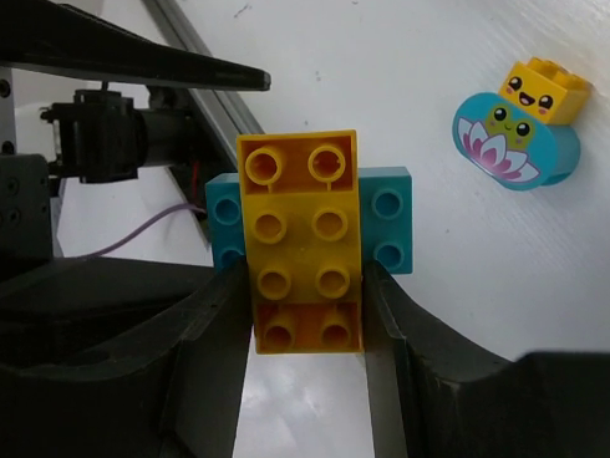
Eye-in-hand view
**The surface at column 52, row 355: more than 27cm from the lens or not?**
No.

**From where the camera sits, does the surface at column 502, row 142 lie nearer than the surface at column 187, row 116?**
Yes.

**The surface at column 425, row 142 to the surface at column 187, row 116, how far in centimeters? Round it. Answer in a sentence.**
Taking depth into account, the surface at column 425, row 142 and the surface at column 187, row 116 are 30cm apart.

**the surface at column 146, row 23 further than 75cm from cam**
No.

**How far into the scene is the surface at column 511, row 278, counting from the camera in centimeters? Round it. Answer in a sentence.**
The surface at column 511, row 278 lies at roughly 29cm from the camera.

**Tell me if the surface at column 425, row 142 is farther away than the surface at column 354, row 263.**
Yes.

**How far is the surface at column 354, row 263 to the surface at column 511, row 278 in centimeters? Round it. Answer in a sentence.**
The real-world distance between the surface at column 354, row 263 and the surface at column 511, row 278 is approximately 19cm.

